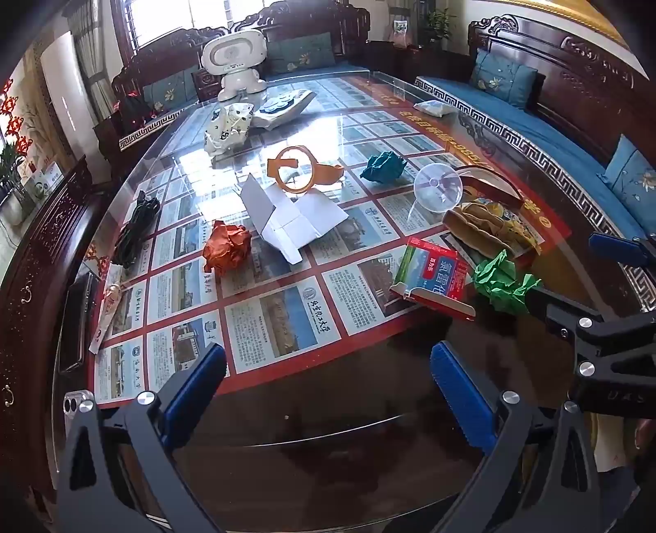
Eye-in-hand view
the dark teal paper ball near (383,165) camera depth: 0.306 meters
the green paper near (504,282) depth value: 0.197 meters
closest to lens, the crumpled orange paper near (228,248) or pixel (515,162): the crumpled orange paper near (228,248)
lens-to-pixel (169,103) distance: 1.326 meters
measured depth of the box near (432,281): 0.226 meters
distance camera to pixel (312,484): 0.141 meters
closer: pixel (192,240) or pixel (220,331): pixel (220,331)
